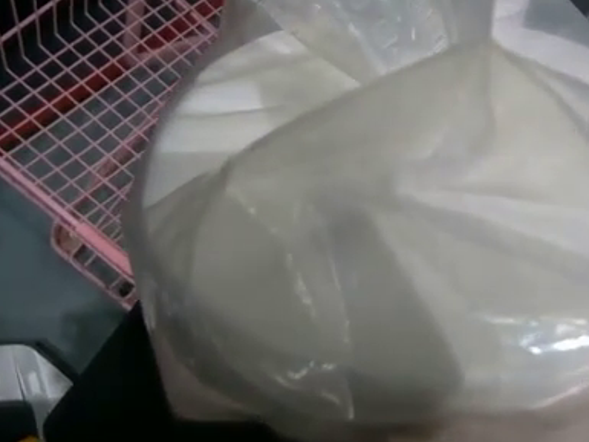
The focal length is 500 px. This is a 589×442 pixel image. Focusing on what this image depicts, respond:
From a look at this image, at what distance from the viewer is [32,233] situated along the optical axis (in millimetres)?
1136

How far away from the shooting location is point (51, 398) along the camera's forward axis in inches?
35.33

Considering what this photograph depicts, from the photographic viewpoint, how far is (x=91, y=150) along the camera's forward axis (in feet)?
4.013

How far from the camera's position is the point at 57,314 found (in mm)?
1118

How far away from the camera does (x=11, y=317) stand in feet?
3.594

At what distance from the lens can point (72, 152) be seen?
1.190 m

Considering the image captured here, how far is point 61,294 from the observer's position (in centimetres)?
112.6

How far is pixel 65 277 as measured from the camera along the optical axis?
1.134 meters

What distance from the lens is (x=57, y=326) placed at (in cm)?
111.4
